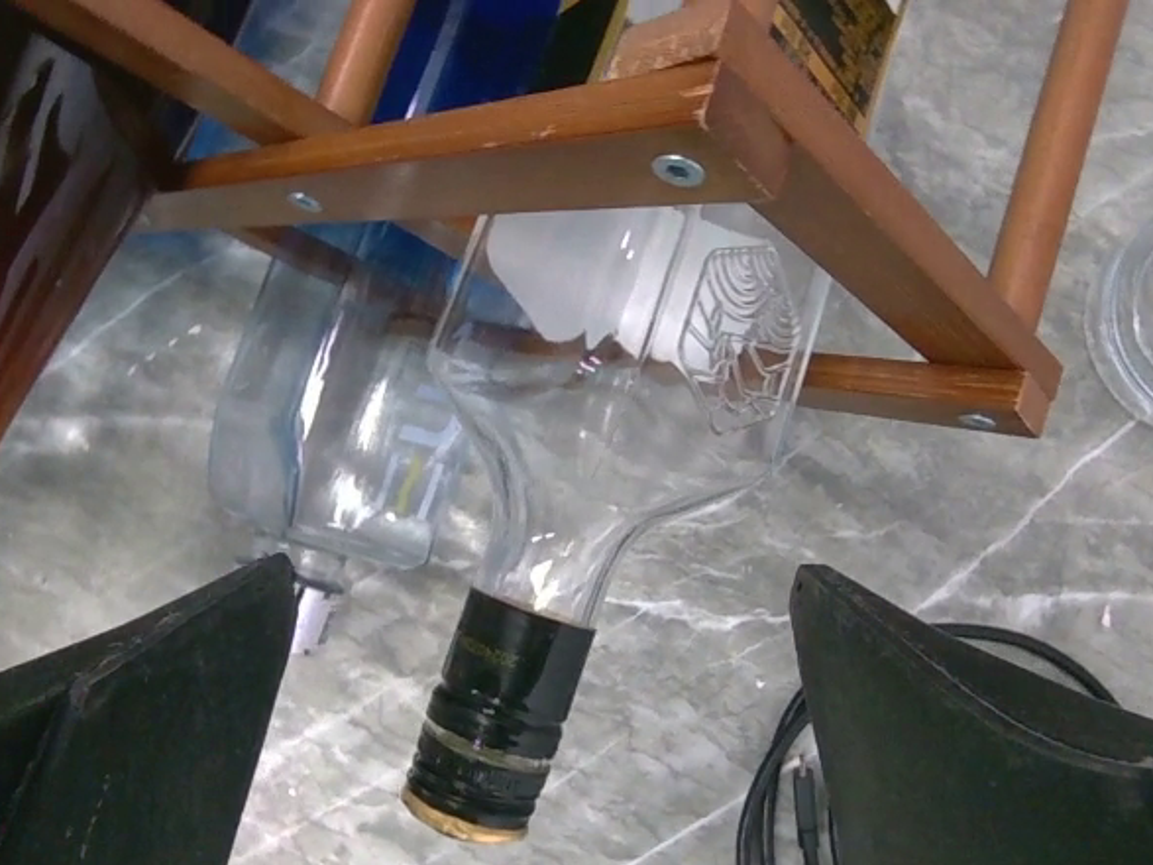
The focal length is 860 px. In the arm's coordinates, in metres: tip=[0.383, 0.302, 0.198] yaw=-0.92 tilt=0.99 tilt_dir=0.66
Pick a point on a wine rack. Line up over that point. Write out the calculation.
Wine rack: pixel (710, 126)
Going straight down, the gripper lands at: (547, 574)
Offset right in the image: about 0.024 m
Offset up in the image: about 0.055 m
Image right, in the arm's axes = (cos(yaw), sin(yaw)) = (cos(-0.92), sin(-0.92)) = (0.606, -0.796)
Image up, in the arm's axes = (-sin(yaw), cos(yaw)) = (0.796, 0.606)
Move = offset right * image right + offset up * image up = 0.024 * (0.606, -0.796) + 0.055 * (0.796, 0.606) = (0.058, 0.014) m
New position = tip + move = (0.383, 0.302) + (0.058, 0.014) = (0.441, 0.316) m
Distance to move = sqrt(0.058^2 + 0.014^2) = 0.060 m
Lined up already (within 0.02 m)? 0.060 >= 0.02, so no
